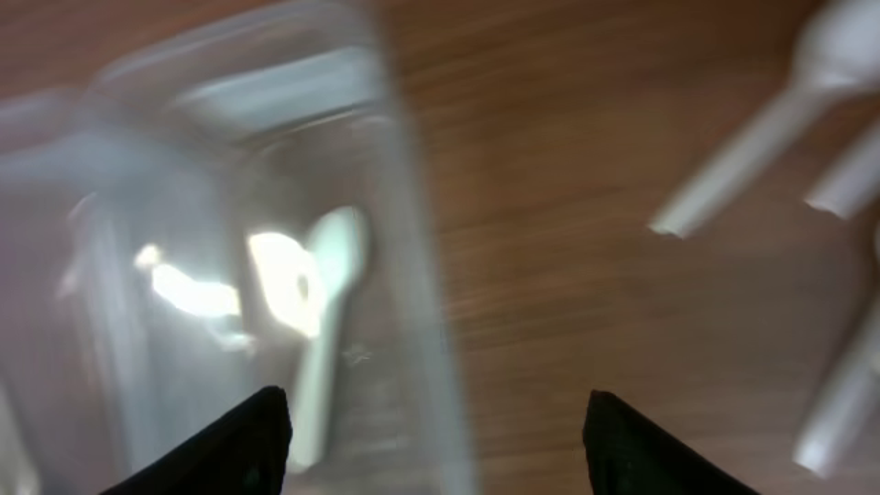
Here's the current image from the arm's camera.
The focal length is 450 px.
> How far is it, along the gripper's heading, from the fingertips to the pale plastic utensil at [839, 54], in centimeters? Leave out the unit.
18.2
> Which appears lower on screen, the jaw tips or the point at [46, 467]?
the point at [46, 467]
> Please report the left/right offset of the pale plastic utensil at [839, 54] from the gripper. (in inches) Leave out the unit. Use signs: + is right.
8.3
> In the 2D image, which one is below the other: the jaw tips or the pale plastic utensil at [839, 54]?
the jaw tips
